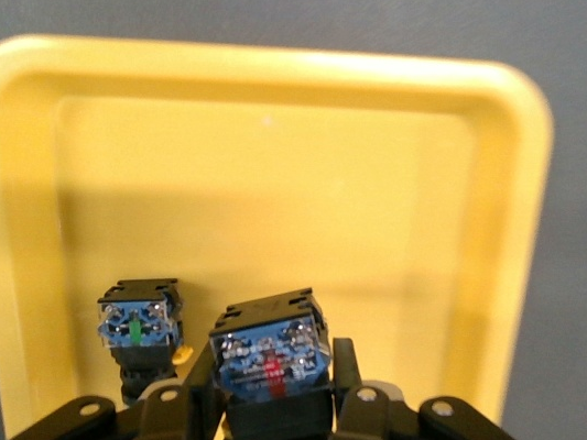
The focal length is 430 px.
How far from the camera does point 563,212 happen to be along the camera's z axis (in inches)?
9.44

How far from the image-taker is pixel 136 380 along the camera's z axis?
216 millimetres

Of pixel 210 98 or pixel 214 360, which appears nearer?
pixel 214 360

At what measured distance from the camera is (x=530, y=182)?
0.203 meters

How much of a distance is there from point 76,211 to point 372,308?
0.558 ft

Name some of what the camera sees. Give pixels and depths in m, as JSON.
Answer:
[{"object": "black switch", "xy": [272, 365], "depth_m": 0.130}]

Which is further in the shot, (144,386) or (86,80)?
(144,386)

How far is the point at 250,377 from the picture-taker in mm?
130

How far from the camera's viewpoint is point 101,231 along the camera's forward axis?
0.744ft

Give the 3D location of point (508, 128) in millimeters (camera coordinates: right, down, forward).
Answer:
(103, -44, 202)

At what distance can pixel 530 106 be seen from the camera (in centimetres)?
19.3

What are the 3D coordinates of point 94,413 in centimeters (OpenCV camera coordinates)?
(-5.0, 4.9, 10.8)

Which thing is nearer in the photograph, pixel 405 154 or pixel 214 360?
pixel 214 360

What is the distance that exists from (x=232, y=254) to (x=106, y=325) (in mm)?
71

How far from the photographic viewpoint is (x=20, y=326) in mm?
207

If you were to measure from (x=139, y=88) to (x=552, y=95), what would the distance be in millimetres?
212

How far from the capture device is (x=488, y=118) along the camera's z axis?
210mm

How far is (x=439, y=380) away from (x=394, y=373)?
2.9 cm
